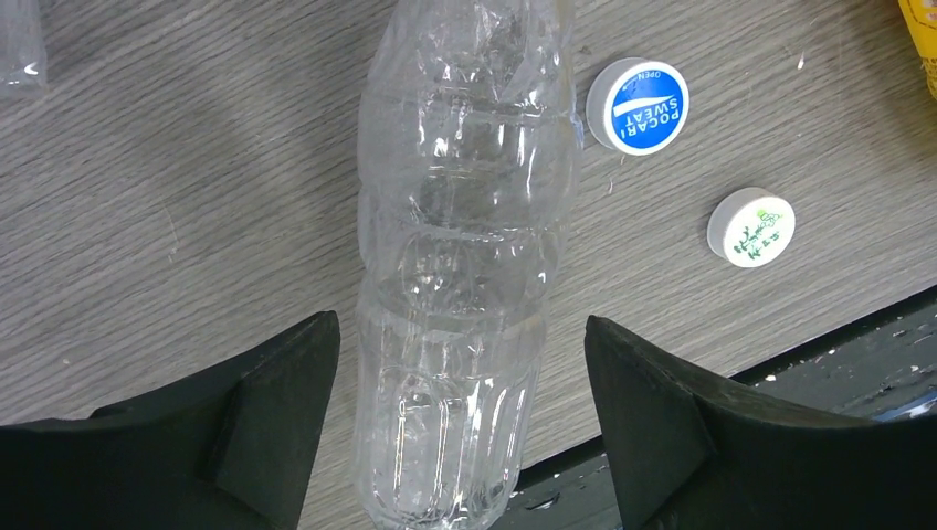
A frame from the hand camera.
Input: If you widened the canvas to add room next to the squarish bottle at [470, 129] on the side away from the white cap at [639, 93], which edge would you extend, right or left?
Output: left
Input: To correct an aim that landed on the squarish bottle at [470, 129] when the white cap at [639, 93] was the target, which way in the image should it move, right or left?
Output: right
